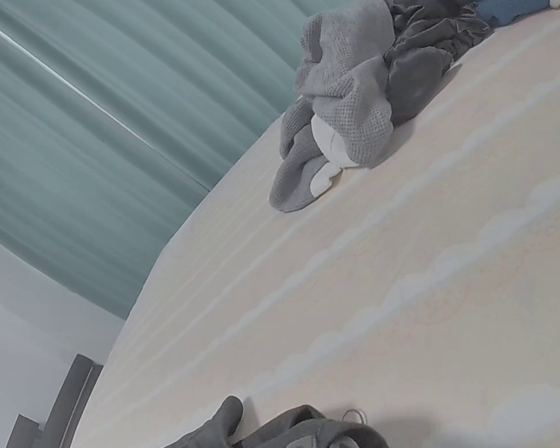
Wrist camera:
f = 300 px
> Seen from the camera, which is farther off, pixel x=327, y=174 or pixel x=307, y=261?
pixel x=327, y=174
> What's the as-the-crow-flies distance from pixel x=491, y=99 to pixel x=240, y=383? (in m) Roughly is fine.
0.28 meters
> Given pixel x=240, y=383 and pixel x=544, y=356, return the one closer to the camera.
pixel x=544, y=356
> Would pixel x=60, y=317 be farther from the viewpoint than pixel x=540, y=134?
yes
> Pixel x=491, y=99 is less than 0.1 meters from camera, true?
no
